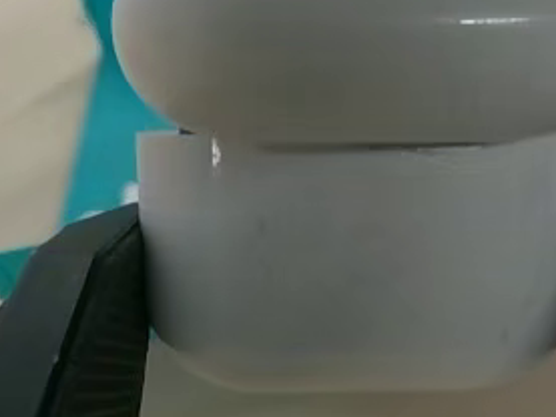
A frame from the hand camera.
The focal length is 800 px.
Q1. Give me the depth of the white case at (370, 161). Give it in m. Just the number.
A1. 0.081

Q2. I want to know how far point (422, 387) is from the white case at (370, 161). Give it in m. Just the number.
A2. 0.026

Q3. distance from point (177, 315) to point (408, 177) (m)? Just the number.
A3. 0.029

